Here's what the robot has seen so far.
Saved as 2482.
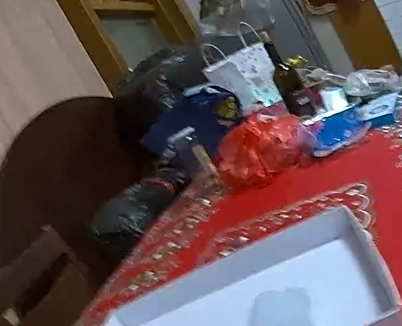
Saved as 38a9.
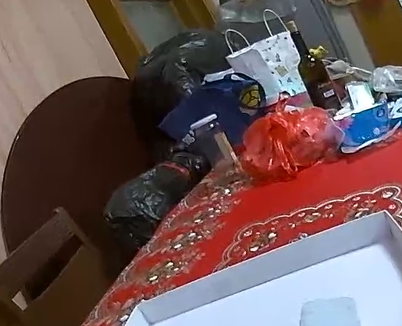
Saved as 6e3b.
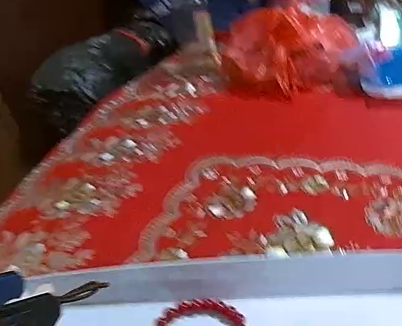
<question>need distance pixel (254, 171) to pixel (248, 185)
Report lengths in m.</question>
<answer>Approx. 0.03 m.</answer>
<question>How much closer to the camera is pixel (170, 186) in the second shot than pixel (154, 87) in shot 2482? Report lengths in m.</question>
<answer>0.33 m.</answer>
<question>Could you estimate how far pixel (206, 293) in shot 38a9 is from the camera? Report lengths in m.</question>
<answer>Approx. 0.44 m.</answer>
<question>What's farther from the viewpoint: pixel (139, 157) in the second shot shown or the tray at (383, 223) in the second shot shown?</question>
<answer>Pixel (139, 157) in the second shot shown.</answer>
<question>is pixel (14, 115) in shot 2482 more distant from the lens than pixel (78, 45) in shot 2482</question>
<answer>No.</answer>
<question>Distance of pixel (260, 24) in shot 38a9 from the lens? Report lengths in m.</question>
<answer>Approx. 1.97 m.</answer>
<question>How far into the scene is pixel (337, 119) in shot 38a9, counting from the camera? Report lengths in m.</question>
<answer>Approx. 0.72 m.</answer>
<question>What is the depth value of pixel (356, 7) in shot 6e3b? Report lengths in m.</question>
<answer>Approx. 0.73 m.</answer>
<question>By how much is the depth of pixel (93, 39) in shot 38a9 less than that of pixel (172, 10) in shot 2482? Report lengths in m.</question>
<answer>0.89 m.</answer>
